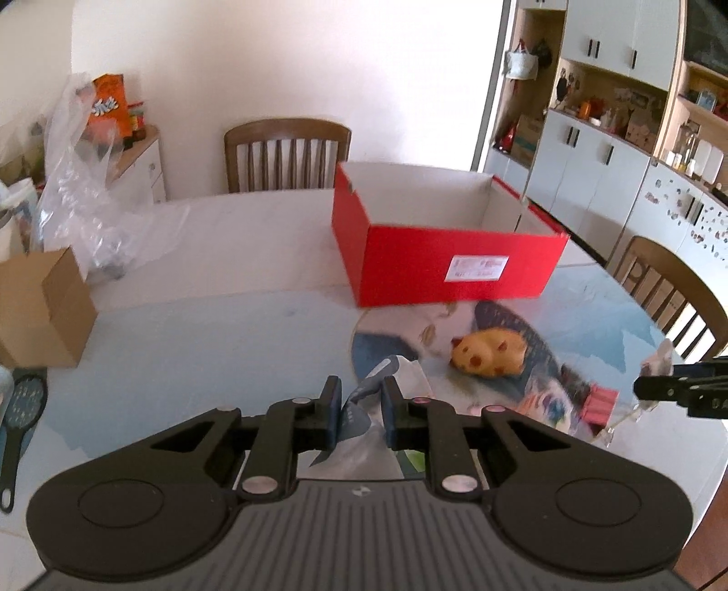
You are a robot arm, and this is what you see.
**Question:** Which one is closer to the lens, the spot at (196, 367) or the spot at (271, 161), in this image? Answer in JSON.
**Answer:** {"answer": "spot at (196, 367)"}

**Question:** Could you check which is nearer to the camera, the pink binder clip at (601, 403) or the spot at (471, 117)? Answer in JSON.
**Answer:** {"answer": "pink binder clip at (601, 403)"}

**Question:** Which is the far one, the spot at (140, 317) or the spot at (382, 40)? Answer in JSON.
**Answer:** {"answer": "spot at (382, 40)"}

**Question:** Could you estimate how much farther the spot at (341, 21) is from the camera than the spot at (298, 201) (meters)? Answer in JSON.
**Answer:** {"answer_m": 0.281}

